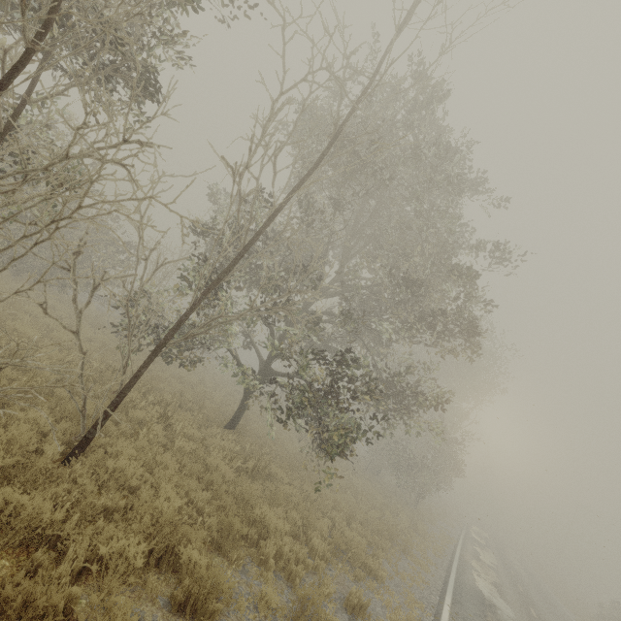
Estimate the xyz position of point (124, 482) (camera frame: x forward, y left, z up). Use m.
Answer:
(6.07, 3.64, -3.37)

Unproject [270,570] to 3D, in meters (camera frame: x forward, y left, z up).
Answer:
(6.18, 0.80, -5.16)

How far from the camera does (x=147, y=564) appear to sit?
15.8 feet

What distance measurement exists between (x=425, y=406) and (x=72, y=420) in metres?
10.7

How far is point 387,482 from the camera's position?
2898 centimetres

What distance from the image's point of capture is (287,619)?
533 cm

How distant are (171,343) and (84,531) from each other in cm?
344

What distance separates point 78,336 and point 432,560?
16.1m

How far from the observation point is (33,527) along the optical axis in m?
3.90

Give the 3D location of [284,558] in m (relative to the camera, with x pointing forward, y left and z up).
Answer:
(6.68, 0.55, -5.33)

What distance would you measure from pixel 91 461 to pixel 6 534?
189 cm

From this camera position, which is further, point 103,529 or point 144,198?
point 103,529

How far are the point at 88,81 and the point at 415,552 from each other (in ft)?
61.2

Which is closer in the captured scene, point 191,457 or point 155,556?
point 155,556

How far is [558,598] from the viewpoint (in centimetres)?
2719

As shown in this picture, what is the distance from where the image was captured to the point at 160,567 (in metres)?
4.93

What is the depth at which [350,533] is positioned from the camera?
9.55m

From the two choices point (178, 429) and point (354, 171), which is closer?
point (178, 429)

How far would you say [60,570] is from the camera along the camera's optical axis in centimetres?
354

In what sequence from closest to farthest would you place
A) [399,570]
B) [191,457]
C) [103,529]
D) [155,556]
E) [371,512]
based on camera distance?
[103,529] → [155,556] → [191,457] → [399,570] → [371,512]

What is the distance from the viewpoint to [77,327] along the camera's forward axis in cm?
568

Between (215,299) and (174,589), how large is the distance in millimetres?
6575

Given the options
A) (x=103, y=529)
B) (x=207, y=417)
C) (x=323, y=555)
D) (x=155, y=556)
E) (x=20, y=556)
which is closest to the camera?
(x=20, y=556)
